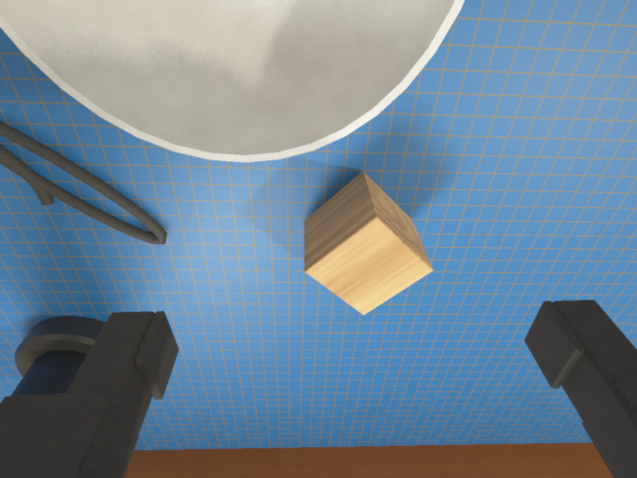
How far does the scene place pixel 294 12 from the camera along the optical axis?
161 millimetres

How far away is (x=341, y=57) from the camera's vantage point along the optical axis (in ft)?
0.514

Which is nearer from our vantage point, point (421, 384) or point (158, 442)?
point (421, 384)

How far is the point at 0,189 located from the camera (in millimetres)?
213

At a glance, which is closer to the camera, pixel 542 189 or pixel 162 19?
pixel 162 19

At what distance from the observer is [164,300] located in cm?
27.0

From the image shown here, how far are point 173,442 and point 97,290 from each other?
229mm

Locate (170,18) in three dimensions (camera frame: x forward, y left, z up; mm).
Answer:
(157, 63, 94)

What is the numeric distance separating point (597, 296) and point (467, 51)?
0.733 ft

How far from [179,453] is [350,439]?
219 millimetres

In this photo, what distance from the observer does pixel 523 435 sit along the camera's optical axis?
0.418 meters

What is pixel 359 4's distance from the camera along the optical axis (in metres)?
0.151

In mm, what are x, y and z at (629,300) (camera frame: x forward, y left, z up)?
(288, -243, -48)

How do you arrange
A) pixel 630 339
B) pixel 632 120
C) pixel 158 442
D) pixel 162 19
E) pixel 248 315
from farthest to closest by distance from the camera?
1. pixel 158 442
2. pixel 630 339
3. pixel 248 315
4. pixel 632 120
5. pixel 162 19

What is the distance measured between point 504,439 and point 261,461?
0.948 ft

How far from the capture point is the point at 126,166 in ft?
0.679

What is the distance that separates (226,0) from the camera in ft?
0.521

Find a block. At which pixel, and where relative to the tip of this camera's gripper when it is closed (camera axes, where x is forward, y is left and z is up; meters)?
(363, 246), offset (0.080, -0.013, 0.021)
